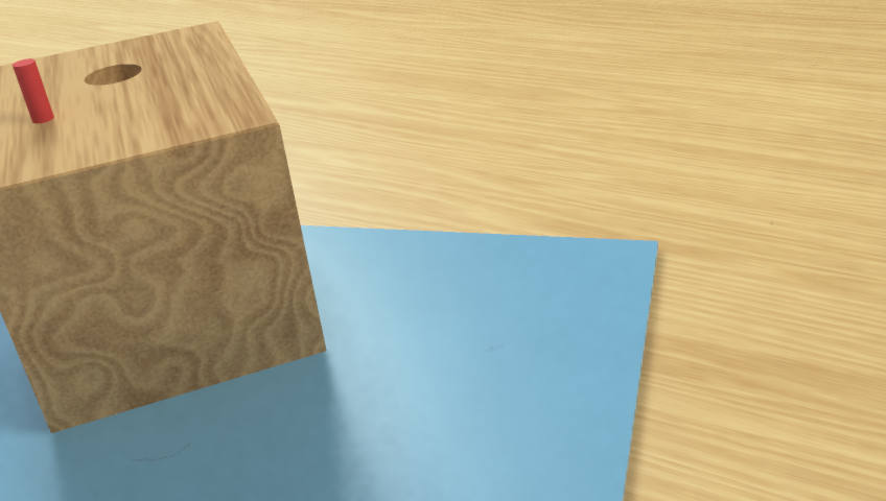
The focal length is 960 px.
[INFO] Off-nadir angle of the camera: 59 degrees
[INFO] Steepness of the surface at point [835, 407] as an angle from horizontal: 0 degrees
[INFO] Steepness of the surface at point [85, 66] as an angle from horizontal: 0 degrees
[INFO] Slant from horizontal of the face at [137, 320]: 90 degrees
